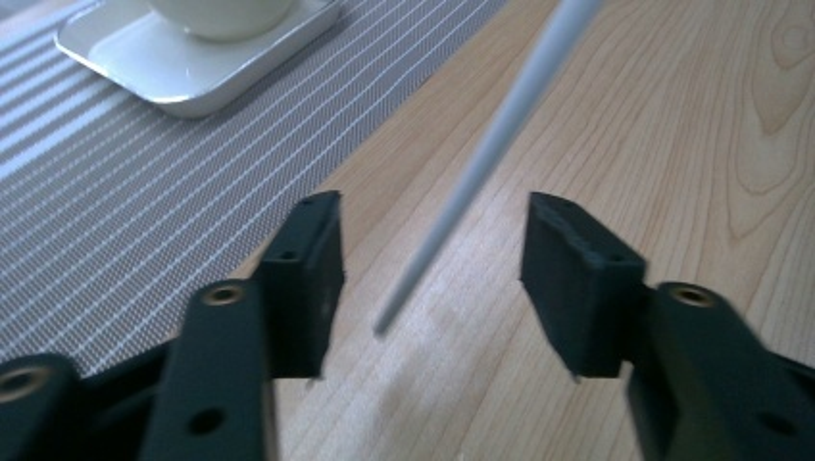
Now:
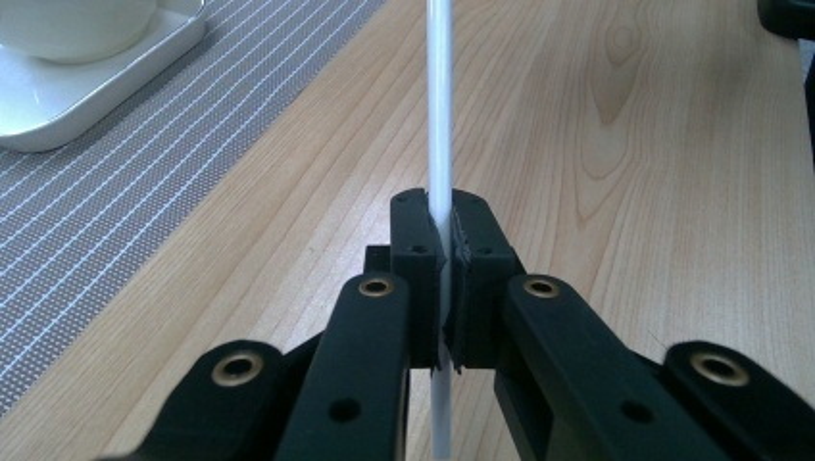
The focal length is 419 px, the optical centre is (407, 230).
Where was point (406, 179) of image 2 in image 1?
[534, 174]
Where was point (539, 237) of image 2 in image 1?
[682, 250]
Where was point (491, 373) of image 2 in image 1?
[623, 384]
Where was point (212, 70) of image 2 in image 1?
[344, 52]
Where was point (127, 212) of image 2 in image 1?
[262, 179]
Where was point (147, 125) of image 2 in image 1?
[282, 101]
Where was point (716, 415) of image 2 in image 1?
on the gripper
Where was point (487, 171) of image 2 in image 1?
[623, 174]
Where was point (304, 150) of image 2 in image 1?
[430, 136]
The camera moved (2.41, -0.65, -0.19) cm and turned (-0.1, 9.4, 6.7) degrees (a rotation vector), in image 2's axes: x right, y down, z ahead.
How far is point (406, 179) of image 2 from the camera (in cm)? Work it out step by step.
Match in image 1: (534, 174)
Lens distortion: small
With the camera's turn undone = (534, 174) rotated by (0.1, -9.4, -6.7) degrees = (455, 165)
Parallax in x = 455 - 406 = 49 px
Pixels from centre = 455 - 407 = 48 px
Depth = (focal length * move right - pixels from centre * move ahead) / parallax = (419 * 2.41 - 48 * (-0.19)) / 49 = (1009.79 - (-9.12)) / 49 = 1018.91 / 49 = 20.8 cm
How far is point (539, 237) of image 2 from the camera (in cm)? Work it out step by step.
Match in image 1: (682, 250)
Lens distortion: small
With the camera's turn undone = (682, 250) rotated by (0.1, -9.4, -6.7) degrees = (593, 222)
Parallax in x = 593 - 539 = 54 px
Pixels from centre = 593 - 407 = 186 px
Depth = (focal length * move right - pixels from centre * move ahead) / parallax = (419 * 2.41 - 186 * (-0.19)) / 54 = (1009.79 - (-35.34)) / 54 = 1045.13 / 54 = 19.4 cm
